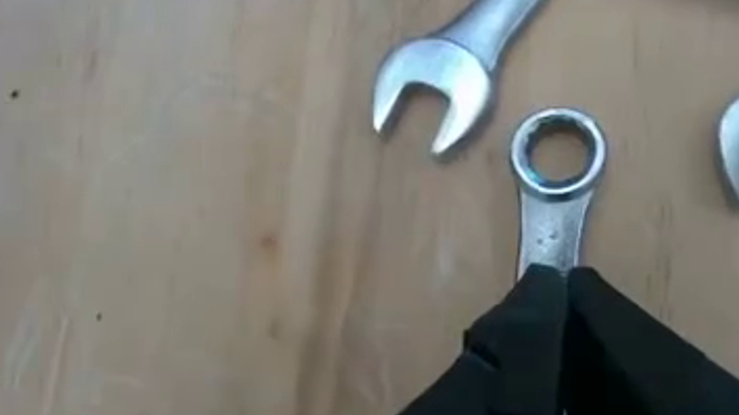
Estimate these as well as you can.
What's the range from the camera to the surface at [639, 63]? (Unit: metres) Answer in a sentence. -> Seen from the camera, the surface at [639, 63] lies at a depth of 0.114 m.
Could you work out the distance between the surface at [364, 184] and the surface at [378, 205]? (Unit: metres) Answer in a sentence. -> The actual distance between the surface at [364, 184] and the surface at [378, 205] is close to 0.005 m.
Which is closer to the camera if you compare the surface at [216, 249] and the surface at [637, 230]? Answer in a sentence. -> Between the surface at [216, 249] and the surface at [637, 230], the one more in the foreground is the surface at [637, 230].
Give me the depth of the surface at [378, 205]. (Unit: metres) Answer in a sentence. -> The distance from the camera to the surface at [378, 205] is 0.125 m.
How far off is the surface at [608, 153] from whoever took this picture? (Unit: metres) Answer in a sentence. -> The surface at [608, 153] has a depth from the camera of 0.113 m.
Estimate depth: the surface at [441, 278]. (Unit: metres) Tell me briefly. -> The depth of the surface at [441, 278] is 0.120 m.
